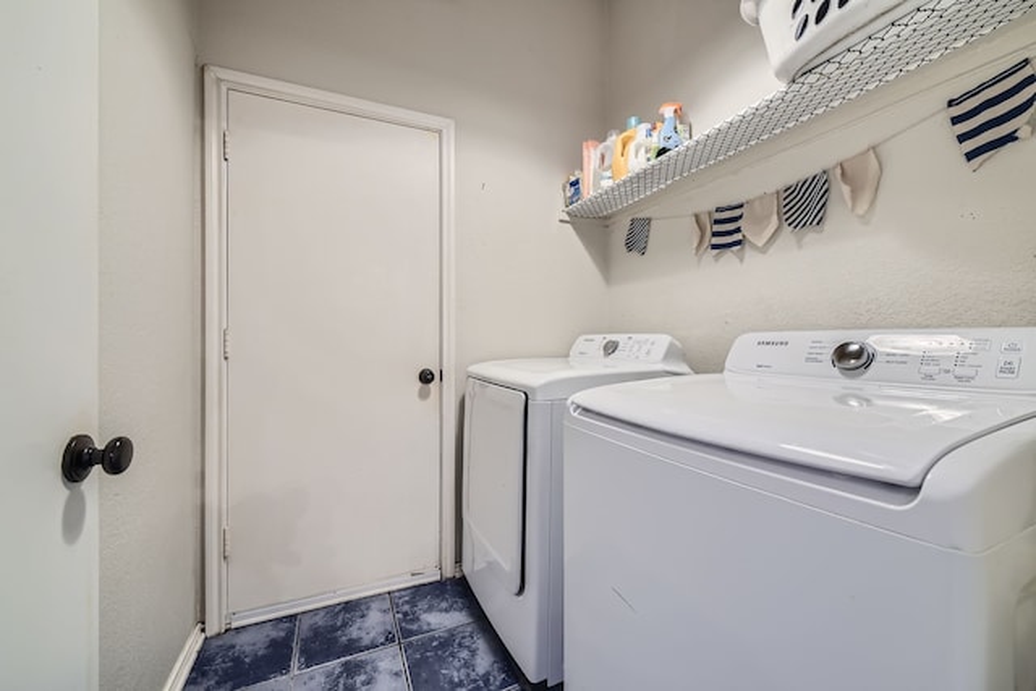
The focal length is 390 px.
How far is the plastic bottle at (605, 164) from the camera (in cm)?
178.3
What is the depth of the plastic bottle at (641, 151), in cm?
156.2
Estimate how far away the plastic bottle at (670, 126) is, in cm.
149.3
